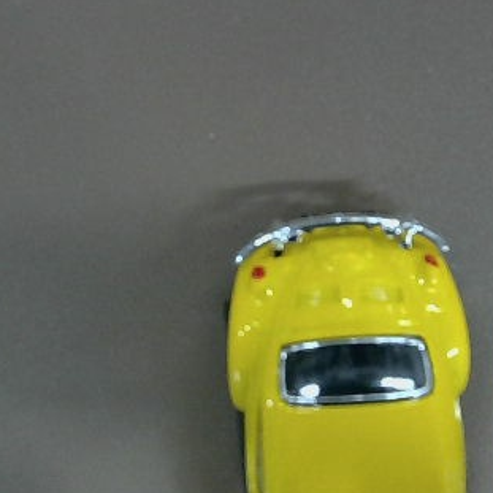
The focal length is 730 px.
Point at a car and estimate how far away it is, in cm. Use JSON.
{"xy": [349, 354], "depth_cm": 12.7}
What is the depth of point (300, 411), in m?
0.126
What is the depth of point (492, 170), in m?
0.154
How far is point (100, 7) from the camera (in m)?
0.147
